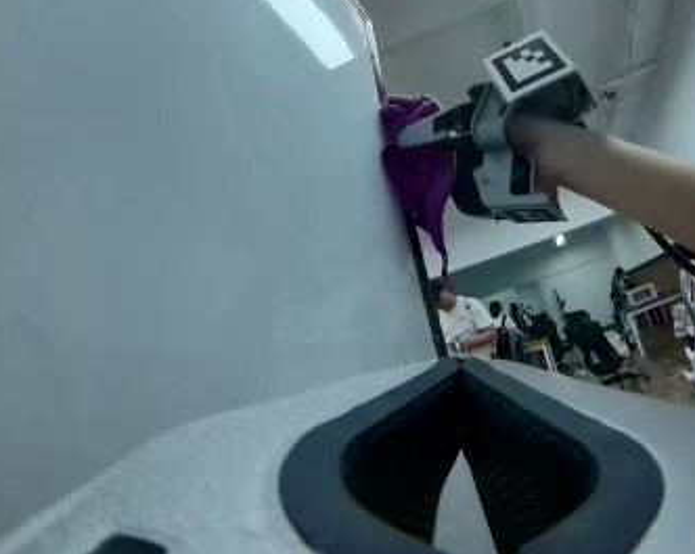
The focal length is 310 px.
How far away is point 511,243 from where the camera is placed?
390.0 centimetres

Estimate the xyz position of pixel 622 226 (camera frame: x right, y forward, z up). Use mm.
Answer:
(3683, 3185, 522)

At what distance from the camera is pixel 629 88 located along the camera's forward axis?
6.566 ft

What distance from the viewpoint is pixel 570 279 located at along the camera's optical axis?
142.31 inches

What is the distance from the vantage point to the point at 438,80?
8.045 ft

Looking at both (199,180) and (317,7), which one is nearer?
(199,180)

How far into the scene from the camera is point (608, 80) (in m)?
2.089

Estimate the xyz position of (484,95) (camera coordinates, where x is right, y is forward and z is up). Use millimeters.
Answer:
(104, 207, 146)

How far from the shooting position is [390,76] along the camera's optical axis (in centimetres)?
241.6

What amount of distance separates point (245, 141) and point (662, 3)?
128.12 inches

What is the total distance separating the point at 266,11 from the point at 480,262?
447.5 cm

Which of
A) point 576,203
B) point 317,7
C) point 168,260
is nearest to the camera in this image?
point 168,260

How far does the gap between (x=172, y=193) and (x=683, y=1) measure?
10.551ft

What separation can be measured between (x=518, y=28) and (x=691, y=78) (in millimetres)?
1669

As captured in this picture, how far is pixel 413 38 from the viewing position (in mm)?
2021

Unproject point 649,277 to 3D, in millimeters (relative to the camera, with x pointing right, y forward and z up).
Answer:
(3988, 3043, -236)

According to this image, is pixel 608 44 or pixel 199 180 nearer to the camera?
pixel 199 180

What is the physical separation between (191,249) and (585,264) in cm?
466.1

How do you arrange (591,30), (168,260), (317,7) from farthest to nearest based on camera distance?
(591,30), (317,7), (168,260)

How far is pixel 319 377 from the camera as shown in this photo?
16.7cm

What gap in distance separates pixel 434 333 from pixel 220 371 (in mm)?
210

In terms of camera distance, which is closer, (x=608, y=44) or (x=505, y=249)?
(x=608, y=44)

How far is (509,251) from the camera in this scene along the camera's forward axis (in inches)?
156.23
